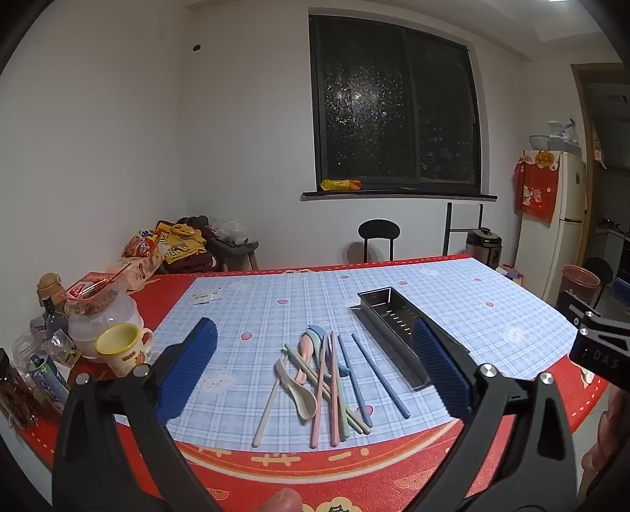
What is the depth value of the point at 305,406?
30.3 cm
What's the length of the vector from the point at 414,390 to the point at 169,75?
173.0 cm
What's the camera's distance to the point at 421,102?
144.1 cm
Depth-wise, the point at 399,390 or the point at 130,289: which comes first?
the point at 399,390
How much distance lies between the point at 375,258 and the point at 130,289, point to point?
139.6 cm
